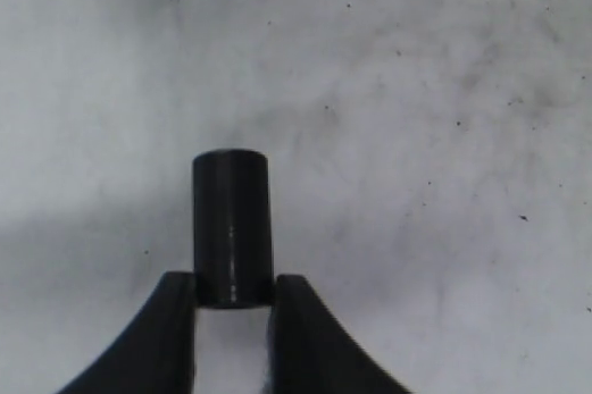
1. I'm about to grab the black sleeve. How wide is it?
1.7 cm
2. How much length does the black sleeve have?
3.3 cm
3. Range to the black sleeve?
11.6 cm
